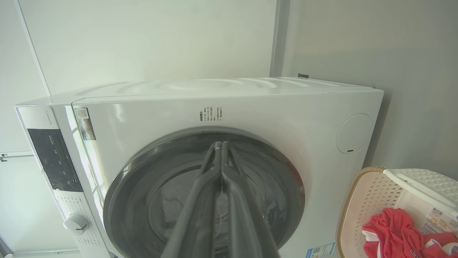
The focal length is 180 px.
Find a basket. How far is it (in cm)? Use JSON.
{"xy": [412, 189], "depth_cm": 23.8}
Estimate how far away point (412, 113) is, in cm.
38.9
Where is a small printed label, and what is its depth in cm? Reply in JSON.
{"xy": [210, 114], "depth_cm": 37.7}
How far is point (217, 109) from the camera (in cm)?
37.6
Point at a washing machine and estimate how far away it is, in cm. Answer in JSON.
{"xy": [121, 135], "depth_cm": 36.7}
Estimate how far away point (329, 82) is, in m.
0.580
